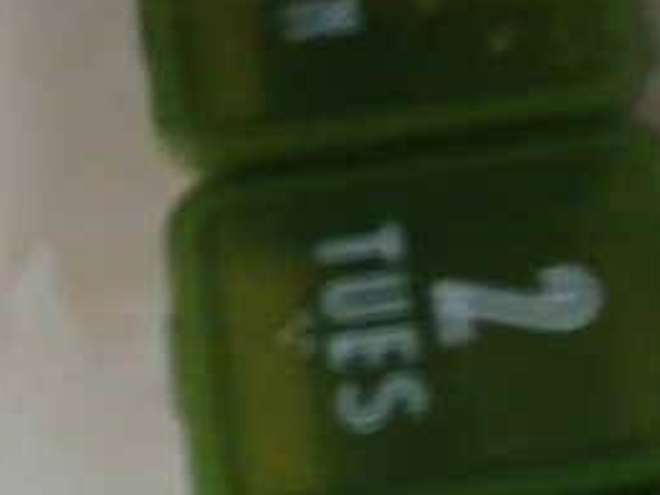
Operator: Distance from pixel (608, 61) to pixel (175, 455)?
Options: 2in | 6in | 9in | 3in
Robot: 2in
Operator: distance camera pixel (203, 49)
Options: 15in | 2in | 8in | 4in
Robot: 4in
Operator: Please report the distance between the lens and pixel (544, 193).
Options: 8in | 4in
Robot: 4in
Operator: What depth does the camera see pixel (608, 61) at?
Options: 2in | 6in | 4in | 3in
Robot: 4in
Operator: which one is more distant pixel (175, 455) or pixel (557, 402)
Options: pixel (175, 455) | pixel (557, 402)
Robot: pixel (175, 455)
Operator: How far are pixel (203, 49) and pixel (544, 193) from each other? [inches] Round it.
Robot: 1in
